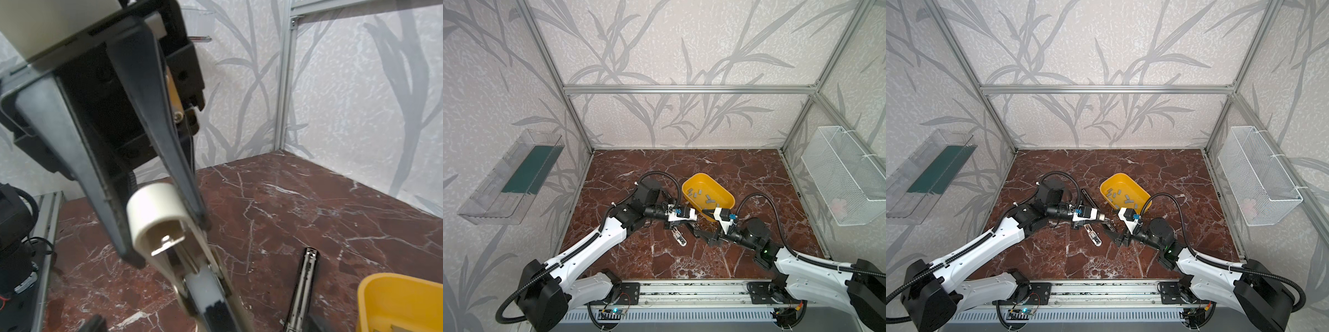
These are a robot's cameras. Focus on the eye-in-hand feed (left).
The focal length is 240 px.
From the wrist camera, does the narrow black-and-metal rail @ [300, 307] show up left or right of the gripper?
right
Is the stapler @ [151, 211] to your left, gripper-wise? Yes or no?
yes
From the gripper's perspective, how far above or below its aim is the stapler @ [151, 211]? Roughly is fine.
up: 5 cm
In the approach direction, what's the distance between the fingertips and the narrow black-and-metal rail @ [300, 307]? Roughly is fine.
14 cm
